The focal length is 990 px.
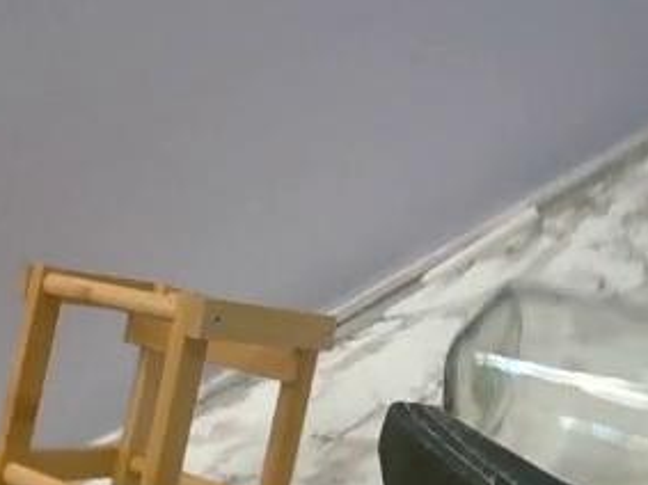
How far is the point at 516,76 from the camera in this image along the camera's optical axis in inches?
33.33

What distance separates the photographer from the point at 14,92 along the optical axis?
0.616m

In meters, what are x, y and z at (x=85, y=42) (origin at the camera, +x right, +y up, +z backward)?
(-0.154, 0.129, -0.631)

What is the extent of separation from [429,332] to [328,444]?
0.423 feet

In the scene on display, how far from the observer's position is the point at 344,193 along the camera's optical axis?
79.6 centimetres

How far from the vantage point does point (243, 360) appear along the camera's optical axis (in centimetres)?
54.7

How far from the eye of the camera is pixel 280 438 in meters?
0.549

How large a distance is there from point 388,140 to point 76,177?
10.08 inches

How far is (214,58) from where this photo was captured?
0.687m

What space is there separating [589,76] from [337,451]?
403 mm

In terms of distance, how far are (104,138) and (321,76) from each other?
0.565 feet

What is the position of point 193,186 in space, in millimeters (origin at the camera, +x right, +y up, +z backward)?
(-96, 40, -717)

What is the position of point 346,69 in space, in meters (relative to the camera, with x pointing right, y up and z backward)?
(0.013, 0.126, -0.752)

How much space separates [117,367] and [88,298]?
25.1 centimetres

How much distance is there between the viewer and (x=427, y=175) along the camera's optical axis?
83.5 cm

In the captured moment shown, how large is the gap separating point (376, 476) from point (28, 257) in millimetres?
279

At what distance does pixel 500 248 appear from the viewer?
847mm

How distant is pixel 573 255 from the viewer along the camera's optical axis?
0.819m
